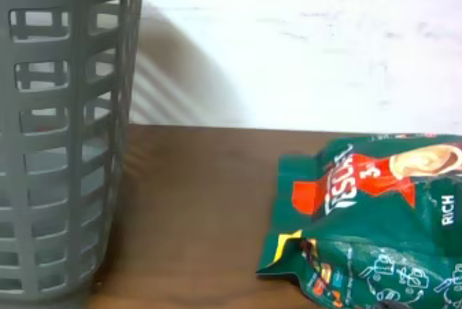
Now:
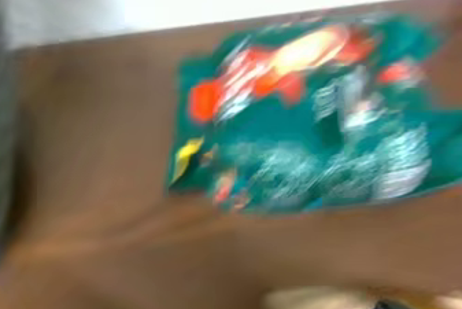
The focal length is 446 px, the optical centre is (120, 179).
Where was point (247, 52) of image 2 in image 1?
[355, 156]
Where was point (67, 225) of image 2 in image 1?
[154, 287]
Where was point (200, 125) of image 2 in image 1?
[300, 217]
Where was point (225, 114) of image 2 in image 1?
[330, 209]
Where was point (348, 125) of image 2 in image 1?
out of view
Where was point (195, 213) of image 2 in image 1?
[288, 302]
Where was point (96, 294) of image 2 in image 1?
out of view
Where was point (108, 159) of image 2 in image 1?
[201, 234]
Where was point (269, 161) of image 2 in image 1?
[381, 259]
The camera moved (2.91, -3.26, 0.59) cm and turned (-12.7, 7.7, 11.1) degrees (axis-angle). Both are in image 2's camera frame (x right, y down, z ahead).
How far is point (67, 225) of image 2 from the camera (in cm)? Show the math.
In image 1: (154, 287)
Lens distortion: small
Corrected for the turn = (154, 287) rotated by (12.7, -7.7, -11.1) degrees = (104, 184)
Disparity in y = 184 - 225 = -41 px
Pixels from centre = 184 - 179 = 5 px
Depth = (focal length * move down - pixels from centre * move ahead) / disparity = (446 * (-3.26) - 5 * 0.59) / (-41) = (-1453.96 - 2.95) / (-41) = -1456.91 / (-41) = 35.5 cm
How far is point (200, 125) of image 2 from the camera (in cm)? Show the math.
In image 1: (300, 217)
Lens distortion: small
Corrected for the turn = (300, 217) rotated by (12.7, -7.7, -11.1) degrees = (230, 90)
Disparity in y = 90 - 125 = -35 px
Pixels from centre = 90 - 179 = -89 px
Depth = (focal length * move down - pixels from centre * move ahead) / disparity = (446 * (-3.26) - (-89) * 0.59) / (-35) = (-1453.96 - (-52.51)) / (-35) = -1401.45 / (-35) = 40.0 cm
